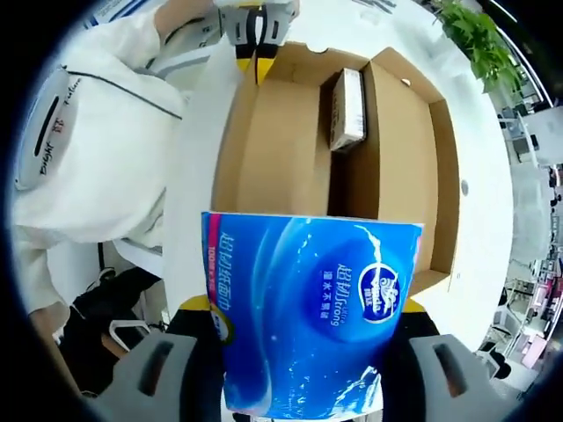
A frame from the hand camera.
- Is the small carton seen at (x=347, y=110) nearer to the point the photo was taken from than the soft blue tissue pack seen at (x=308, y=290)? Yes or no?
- no
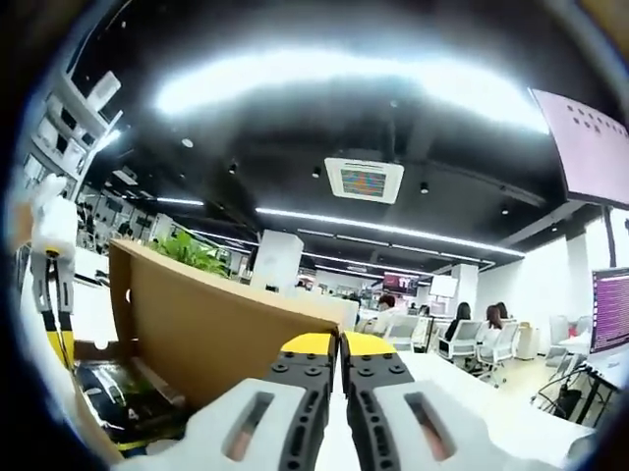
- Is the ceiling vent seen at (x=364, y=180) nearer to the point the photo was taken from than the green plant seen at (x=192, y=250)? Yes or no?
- no
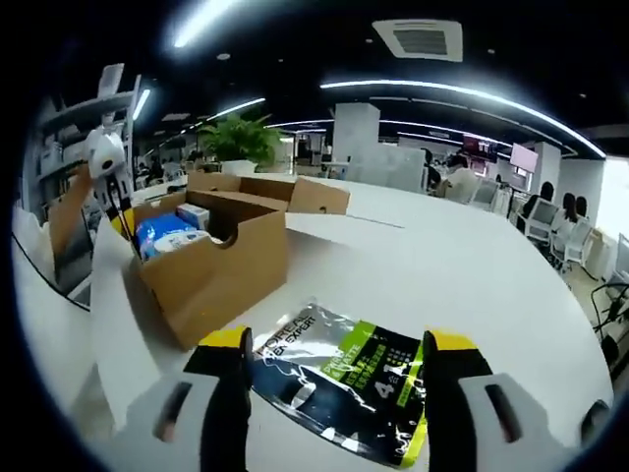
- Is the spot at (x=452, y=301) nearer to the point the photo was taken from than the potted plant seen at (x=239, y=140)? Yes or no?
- yes
